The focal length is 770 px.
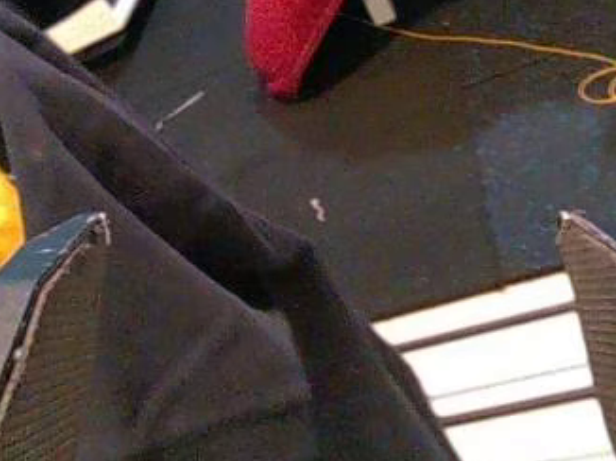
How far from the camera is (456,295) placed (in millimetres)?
1107

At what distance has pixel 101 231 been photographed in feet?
0.351

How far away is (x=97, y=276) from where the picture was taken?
0.106 metres

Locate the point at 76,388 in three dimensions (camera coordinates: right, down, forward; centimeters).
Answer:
(-2.9, 1.9, 9.6)

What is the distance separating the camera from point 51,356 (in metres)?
0.087

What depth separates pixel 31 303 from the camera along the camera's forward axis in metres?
0.088

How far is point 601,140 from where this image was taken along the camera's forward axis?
1155 millimetres

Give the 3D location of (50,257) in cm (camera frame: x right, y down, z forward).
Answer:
(-3.2, 0.3, 9.6)

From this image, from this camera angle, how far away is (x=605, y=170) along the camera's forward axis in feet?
3.667

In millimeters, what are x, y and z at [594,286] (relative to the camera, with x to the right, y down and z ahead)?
(39, 7, 110)

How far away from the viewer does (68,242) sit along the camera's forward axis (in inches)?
3.94

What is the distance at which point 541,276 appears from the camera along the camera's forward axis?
1064 mm
